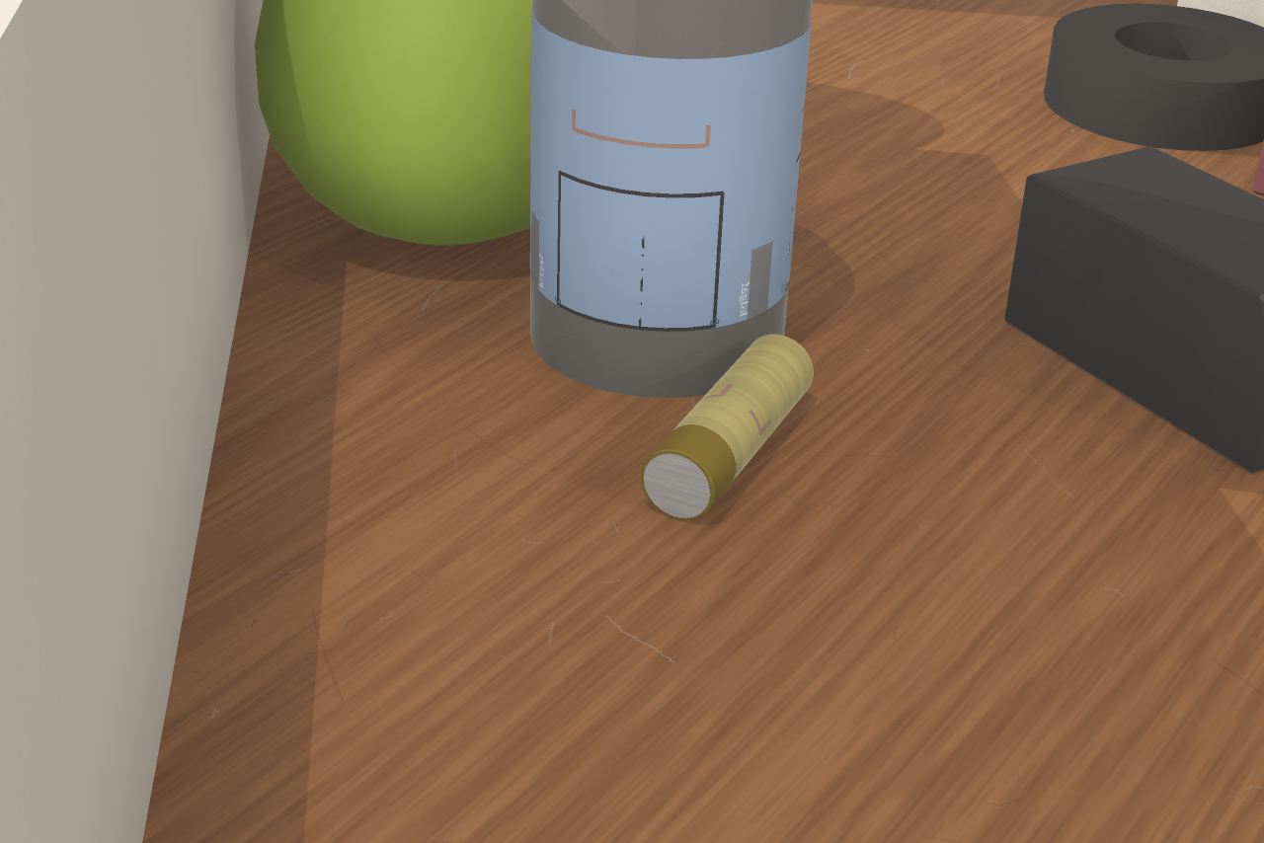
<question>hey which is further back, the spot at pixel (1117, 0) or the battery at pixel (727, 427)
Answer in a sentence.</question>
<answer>For the spot at pixel (1117, 0) versus the battery at pixel (727, 427), the deeper object is the spot at pixel (1117, 0).</answer>
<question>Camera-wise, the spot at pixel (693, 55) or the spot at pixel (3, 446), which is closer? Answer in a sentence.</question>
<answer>Comparing how far the spot at pixel (693, 55) and the spot at pixel (3, 446) are from the camera, the nearer is the spot at pixel (3, 446).</answer>
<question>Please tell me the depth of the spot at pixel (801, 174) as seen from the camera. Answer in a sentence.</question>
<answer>Measured from the camera, the spot at pixel (801, 174) is 46.5 centimetres away.</answer>
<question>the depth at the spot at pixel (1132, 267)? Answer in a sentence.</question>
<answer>The camera is separated from the spot at pixel (1132, 267) by 36.0 centimetres.</answer>
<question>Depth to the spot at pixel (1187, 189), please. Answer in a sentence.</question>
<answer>The camera depth at the spot at pixel (1187, 189) is 37.6 centimetres.</answer>
